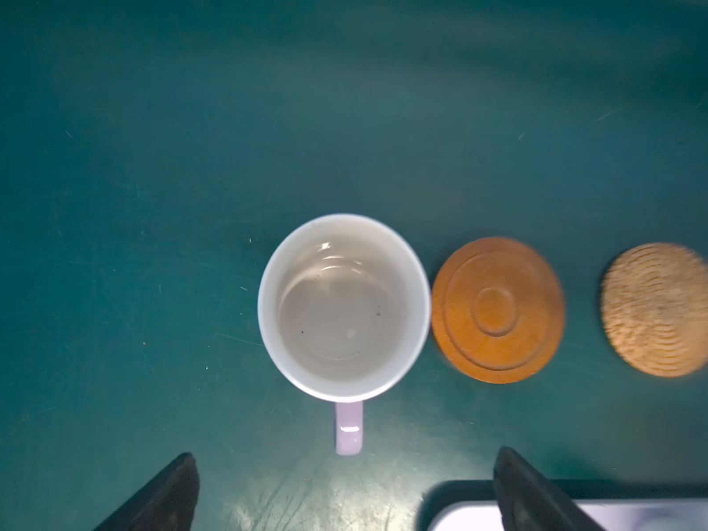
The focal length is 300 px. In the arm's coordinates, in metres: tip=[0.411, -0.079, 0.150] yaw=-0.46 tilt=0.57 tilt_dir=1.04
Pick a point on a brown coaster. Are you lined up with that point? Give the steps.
Brown coaster: pixel (663, 305)
Spot straight below the gripper: (333, 407)
Gap right in the picture ≈ 0.282 m
Gap up in the picture ≈ 0.058 m
Picture right, in the arm's axes = (cos(yaw), sin(yaw)) = (cos(-0.46), sin(-0.46)) = (0.896, -0.444)
Picture up, in the arm's axes = (-sin(yaw), cos(yaw)) = (0.444, 0.896)
Move = gap right × picture right + gap up × picture up = 0.282 × (0.896, -0.444) + 0.058 × (0.444, 0.896) = (0.278, -0.073) m
New position = tip + move = (0.411, -0.079) + (0.278, -0.073) = (0.689, -0.152) m
Distance to move = √(0.278² + (-0.073)²) = 0.287 m
Lined up (within 0.02 m)? 0.287 ≥ 0.02, so no
